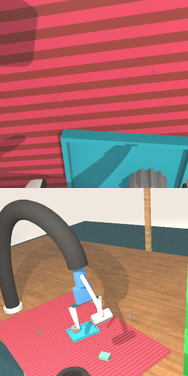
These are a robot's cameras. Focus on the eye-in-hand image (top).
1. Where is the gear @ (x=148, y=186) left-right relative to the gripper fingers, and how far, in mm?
My estimate is 29 mm right.
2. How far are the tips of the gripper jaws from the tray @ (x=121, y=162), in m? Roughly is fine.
I estimate 0.09 m.
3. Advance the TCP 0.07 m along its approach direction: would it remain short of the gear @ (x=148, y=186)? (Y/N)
N.
